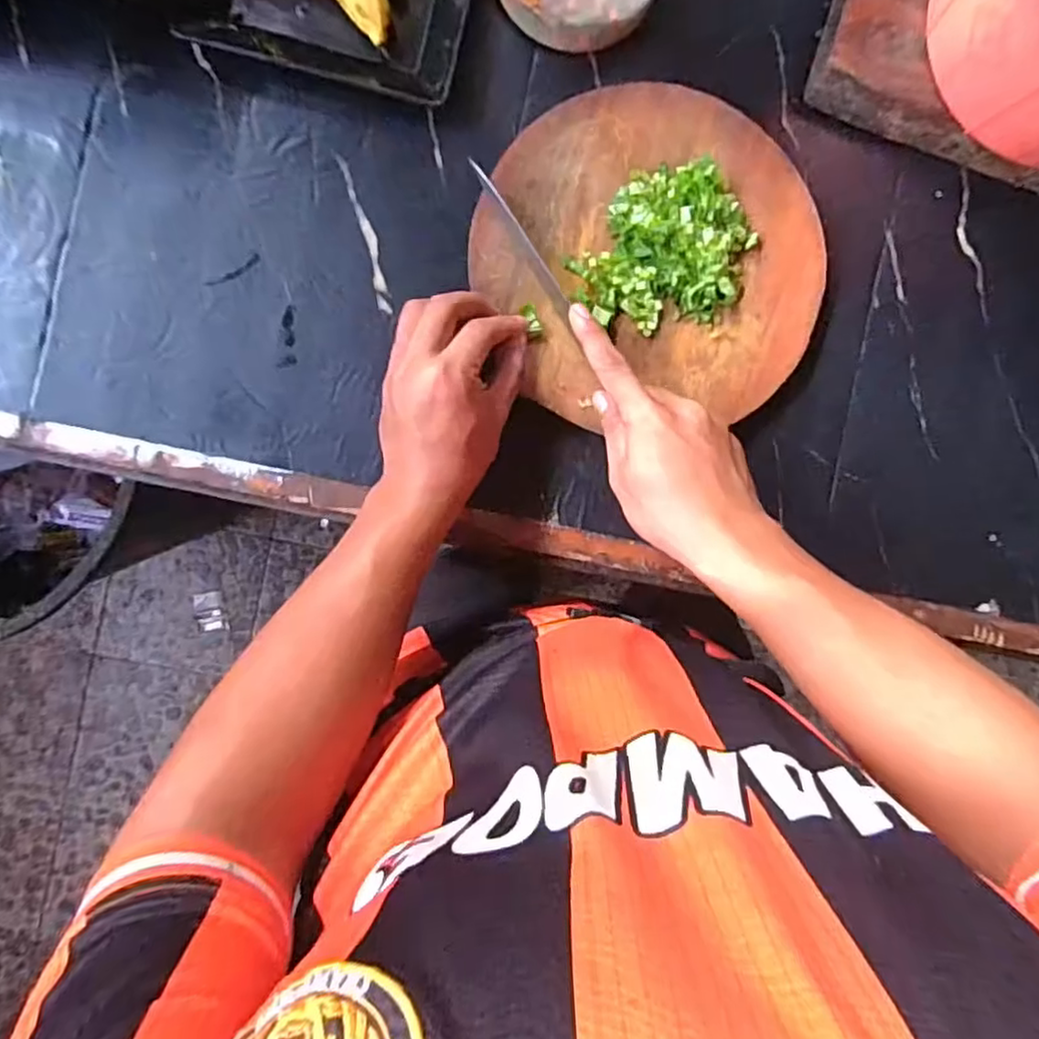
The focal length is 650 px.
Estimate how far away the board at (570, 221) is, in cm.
47.4
